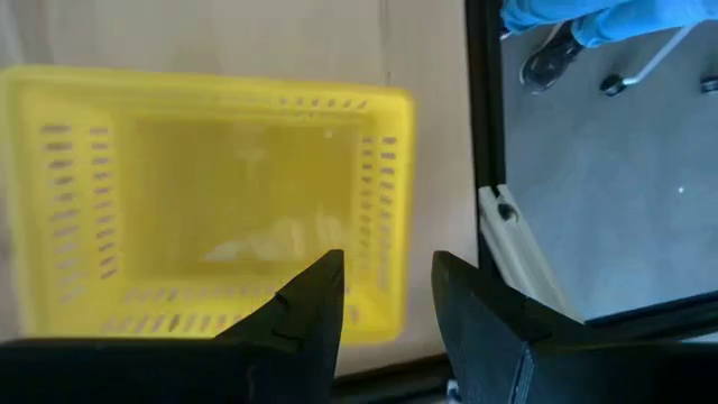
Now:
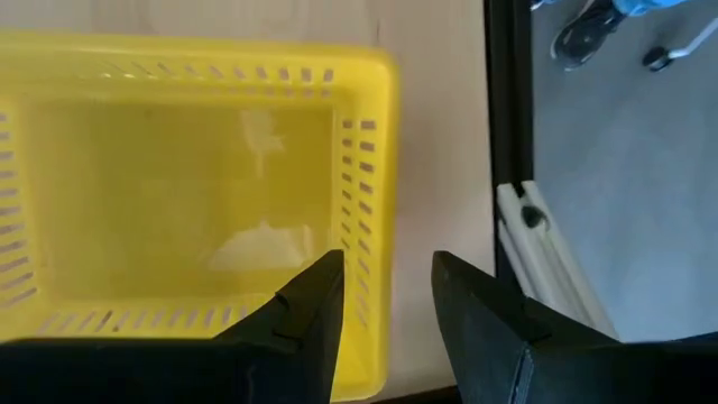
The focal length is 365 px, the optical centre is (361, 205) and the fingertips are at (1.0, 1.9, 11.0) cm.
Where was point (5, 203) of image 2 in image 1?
[100, 199]
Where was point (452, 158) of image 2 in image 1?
[444, 166]
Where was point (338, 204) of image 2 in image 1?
[357, 200]
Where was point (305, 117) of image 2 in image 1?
[331, 133]
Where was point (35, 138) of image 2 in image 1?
[124, 148]
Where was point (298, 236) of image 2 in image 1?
[325, 225]
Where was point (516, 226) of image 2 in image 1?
[494, 219]
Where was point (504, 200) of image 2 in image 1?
[484, 199]
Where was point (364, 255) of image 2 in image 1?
[384, 236]
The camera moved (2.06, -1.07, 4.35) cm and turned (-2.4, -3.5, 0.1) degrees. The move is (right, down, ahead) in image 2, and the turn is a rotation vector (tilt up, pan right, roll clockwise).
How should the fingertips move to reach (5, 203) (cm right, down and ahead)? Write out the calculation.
Match in image 1: (100, 199)
Lens distortion: small
Without the rotation = (100, 199) rotated by (2.4, 3.5, -0.1) degrees = (132, 185)
Shift in x = 132 - 5 = 127 px
Pixels from centre = 132 - 361 = -229 px
Depth = (focal length * move right - pixels from centre * move ahead) / shift = (365 * 2.06 - (-229) * 4.35) / 127 = (751.9 - (-996.15)) / 127 = 1748.05 / 127 = 13.8 cm
Right of the camera: about -13.7 cm
Down from the camera: about -0.1 cm
From the fingertips = (right, down, depth) - fingertips = (-13.7, -0.1, 13.8) - (1.0, 1.9, 11.0) = (-14.7, -2.0, 2.8) cm
If I closed now, would that point be between the fingertips? no
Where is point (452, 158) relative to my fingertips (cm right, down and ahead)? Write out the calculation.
Match in image 1: (444, 166)
Lens distortion: small
Without the rotation = (444, 166) rotated by (2.4, 3.5, -0.1) degrees = (468, 150)
Shift in x = 468 - 452 = 16 px
Pixels from centre = 468 - 361 = 107 px
Depth = (focal length * move right - pixels from centre * move ahead) / shift = (365 * 2.06 - 107 * 4.35) / 16 = (751.9 - 465.45) / 16 = 286.45 / 16 = 17.9 cm
Right of the camera = (x - centre x) * depth / focal length = (452 - 361) * 17.9 / 365 = 4.5 cm
Down from the camera = (y - centre y) * depth / focal length = (158 - 205) * 17.9 / 365 = -2.3 cm
From the fingertips = (right, down, depth) - fingertips = (4.5, -2.3, 17.9) - (1.0, 1.9, 11.0) = (3.5, -4.2, 6.9) cm
If I closed now, would that point be between the fingertips? no
